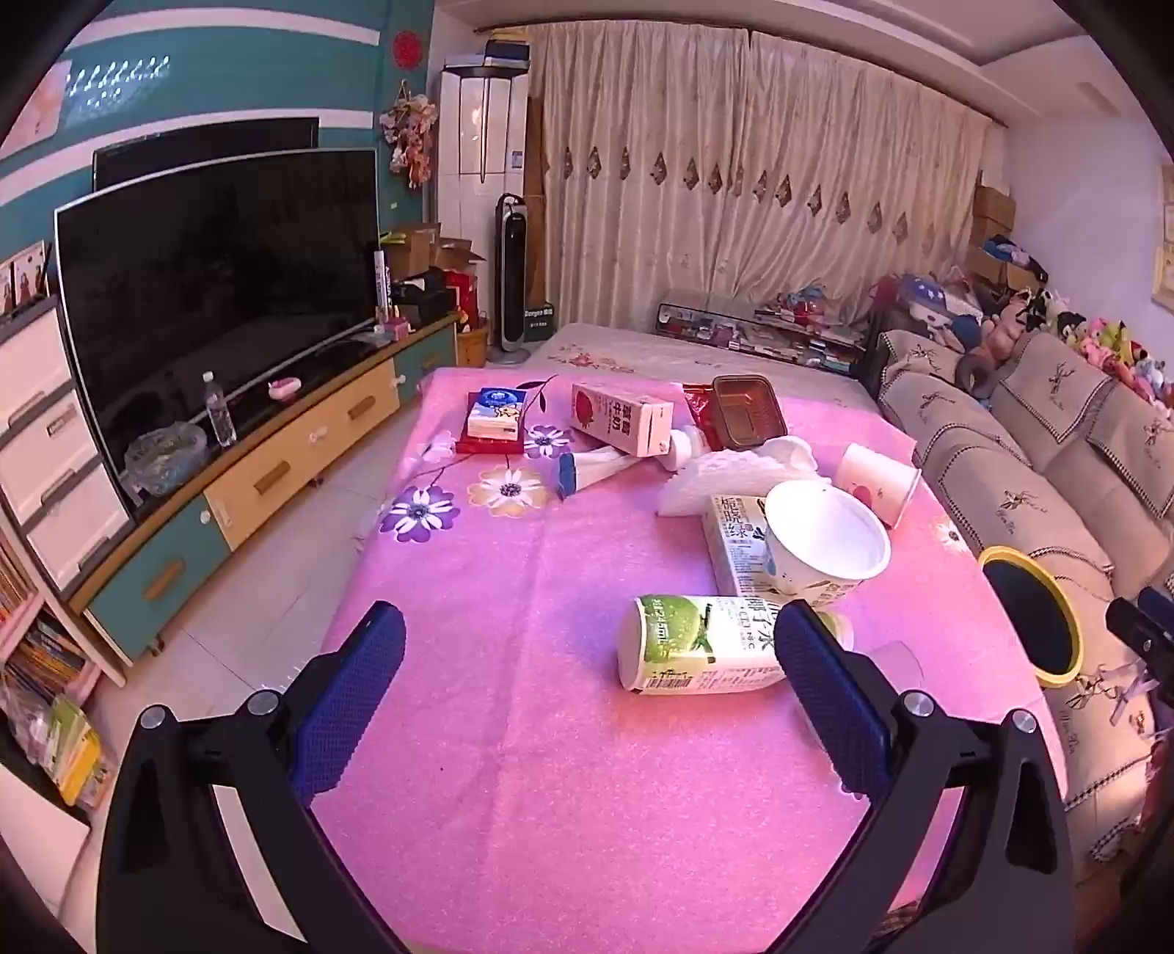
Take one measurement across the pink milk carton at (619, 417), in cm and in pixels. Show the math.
Actual span ≈ 5.9 cm
Opposite edges: (613, 446), (626, 392)
Span in pixels = √((626 − 613)² + (446 − 392)²) = 56 px
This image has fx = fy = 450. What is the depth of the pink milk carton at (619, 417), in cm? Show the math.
Depth = focal length × actual span ÷ span in pixels = 450 × 5.9 ÷ 56 = 47.4 cm
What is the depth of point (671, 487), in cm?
41.1
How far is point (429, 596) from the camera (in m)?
0.320
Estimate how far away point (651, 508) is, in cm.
42.2
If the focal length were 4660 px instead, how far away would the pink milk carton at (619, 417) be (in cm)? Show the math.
Depth = focal length × actual span ÷ span in pixels = 4660 × 5.9 ÷ 56 = 491.0 cm
